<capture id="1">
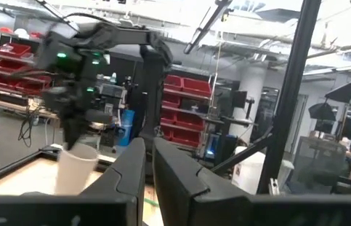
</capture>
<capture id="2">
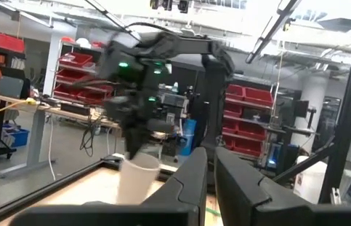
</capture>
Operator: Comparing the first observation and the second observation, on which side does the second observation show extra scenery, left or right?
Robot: left
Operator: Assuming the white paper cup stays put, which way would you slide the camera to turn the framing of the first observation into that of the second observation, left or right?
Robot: left
